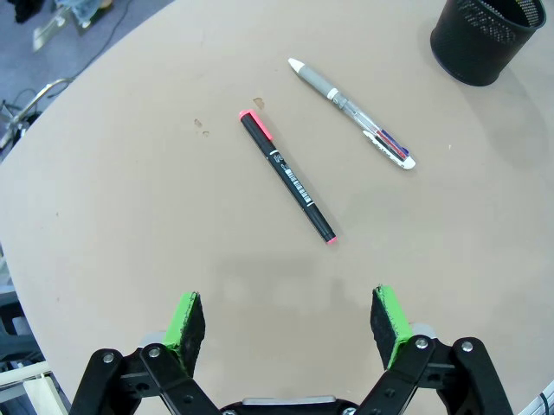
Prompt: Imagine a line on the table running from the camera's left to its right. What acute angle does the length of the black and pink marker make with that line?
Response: 57 degrees

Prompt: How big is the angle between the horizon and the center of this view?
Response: 79 degrees

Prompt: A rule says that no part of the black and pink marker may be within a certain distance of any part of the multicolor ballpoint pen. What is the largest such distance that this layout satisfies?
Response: 51 mm

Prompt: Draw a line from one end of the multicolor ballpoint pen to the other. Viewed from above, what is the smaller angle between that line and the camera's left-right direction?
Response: 46 degrees

